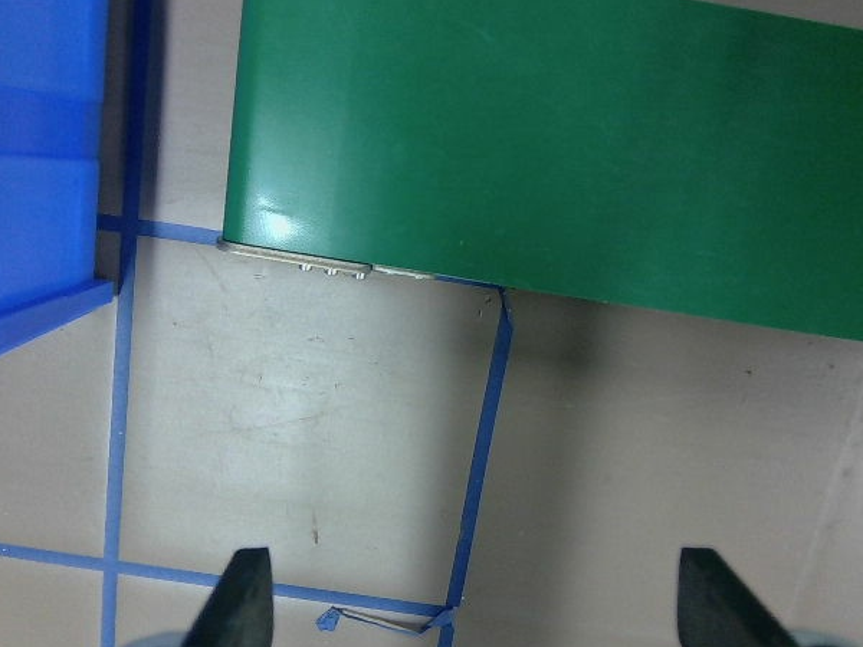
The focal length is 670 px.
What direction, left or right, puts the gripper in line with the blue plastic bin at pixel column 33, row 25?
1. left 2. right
1. left

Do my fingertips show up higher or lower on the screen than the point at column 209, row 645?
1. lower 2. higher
2. higher

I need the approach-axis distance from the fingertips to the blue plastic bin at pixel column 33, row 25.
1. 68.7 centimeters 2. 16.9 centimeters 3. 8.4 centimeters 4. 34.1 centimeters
2. 16.9 centimeters

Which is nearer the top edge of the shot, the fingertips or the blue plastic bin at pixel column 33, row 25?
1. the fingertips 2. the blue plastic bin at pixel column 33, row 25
2. the blue plastic bin at pixel column 33, row 25

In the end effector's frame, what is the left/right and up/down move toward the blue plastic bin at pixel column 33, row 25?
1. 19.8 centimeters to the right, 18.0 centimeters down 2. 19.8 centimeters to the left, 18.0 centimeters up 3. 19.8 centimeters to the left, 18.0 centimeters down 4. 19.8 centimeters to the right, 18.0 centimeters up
2. 19.8 centimeters to the left, 18.0 centimeters up

